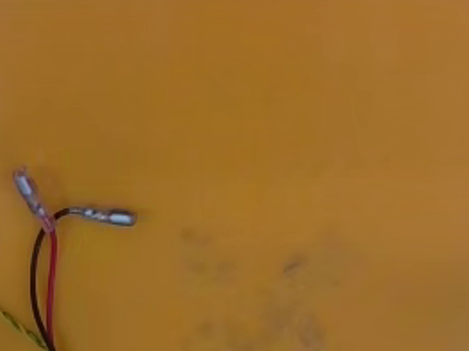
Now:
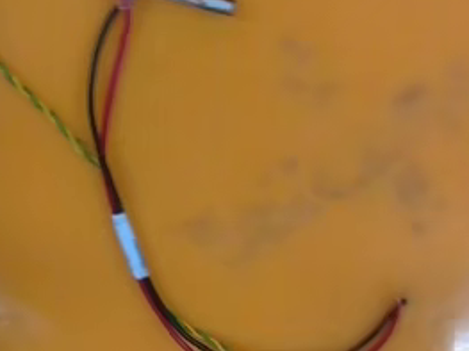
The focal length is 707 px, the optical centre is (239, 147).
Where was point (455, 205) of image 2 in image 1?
[349, 346]
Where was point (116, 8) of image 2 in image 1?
[43, 230]
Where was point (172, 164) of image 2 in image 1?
[108, 342]
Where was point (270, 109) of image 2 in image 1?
[179, 290]
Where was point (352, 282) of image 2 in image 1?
out of view
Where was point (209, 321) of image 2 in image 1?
out of view
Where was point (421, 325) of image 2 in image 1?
out of view
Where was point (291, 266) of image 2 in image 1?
out of view
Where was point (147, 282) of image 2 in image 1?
out of view
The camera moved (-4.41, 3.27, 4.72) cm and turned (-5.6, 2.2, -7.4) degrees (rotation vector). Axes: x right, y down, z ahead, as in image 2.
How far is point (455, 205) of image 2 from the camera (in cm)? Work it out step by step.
Match in image 1: (349, 346)
Lens distortion: small
Without the rotation = (349, 346) rotated by (5.6, -2.2, 7.4) degrees = (298, 283)
Shift in x = 298 - 455 = -157 px
Pixels from centre = 298 - 239 = 59 px
Depth = (focal length * move right - pixels from centre * move ahead) / shift = (707 * (-4.41) - 59 * 4.72) / (-157) = (-3117.87 - 278.48) / (-157) = -3396.35 / (-157) = 21.6 cm
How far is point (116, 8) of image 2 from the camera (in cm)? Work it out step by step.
Match in image 1: (43, 230)
Lens distortion: small
Without the rotation = (43, 230) rotated by (5.6, -2.2, 7.4) degrees = (10, 133)
Shift in y = 133 - 8 = 125 px
Pixels from centre = 133 - 147 = -14 px
Depth = (focal length * move down - pixels from centre * move ahead) / shift = (707 * 3.27 - (-14) * 4.72) / 125 = (2311.89 - (-66.08)) / 125 = 2377.97 / 125 = 19.0 cm
